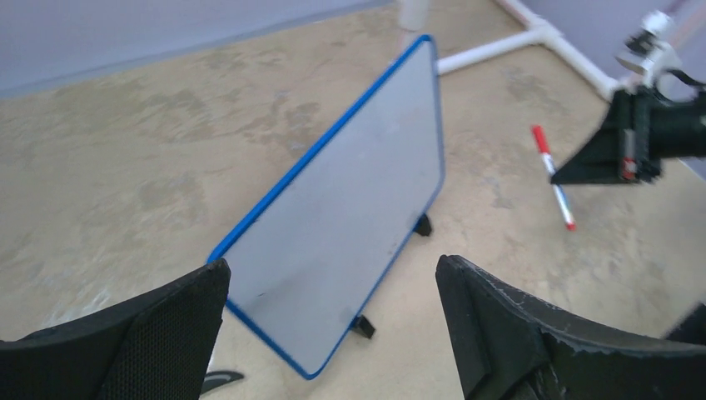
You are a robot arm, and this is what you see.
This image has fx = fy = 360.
The 3D distance between the spot at x=74, y=282 and the spot at x=484, y=267 comes to 474 mm.
The Euclidean distance from the spot at x=270, y=183 to the spot at x=169, y=17 measures 327 mm.
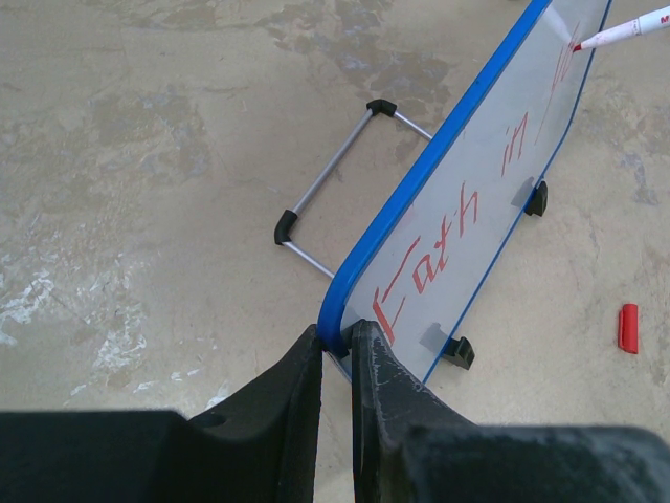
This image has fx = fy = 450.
The 3D distance between the spot at x=74, y=122 and the spot at x=160, y=84 comes to 66 mm.
The Euclidean distance from the spot at x=2, y=293 to the spot at x=320, y=313 measures 265 mm.
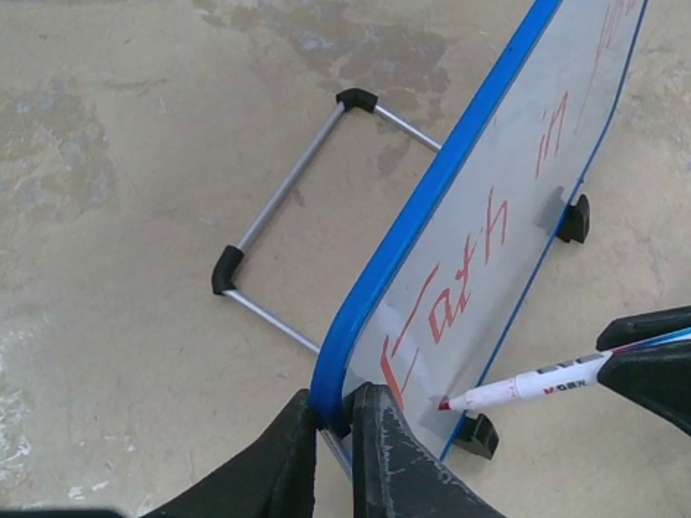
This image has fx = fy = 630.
The 3D distance between the spot at x=454, y=267 and the spot at x=671, y=408 comes to 90 mm.
The Euclidean distance from the spot at x=440, y=97 to the spot at x=254, y=297 measures 178 mm.
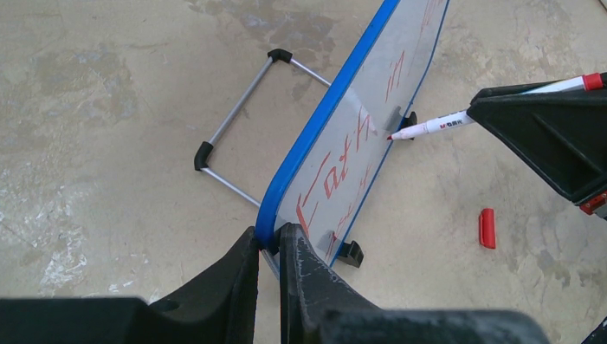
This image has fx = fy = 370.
The 3D distance between the spot at x=195, y=96 and the spot at x=294, y=203 comes to 238 mm.
The Euclidean distance from the spot at x=365, y=273 to the spot at x=106, y=29 measures 328 mm.
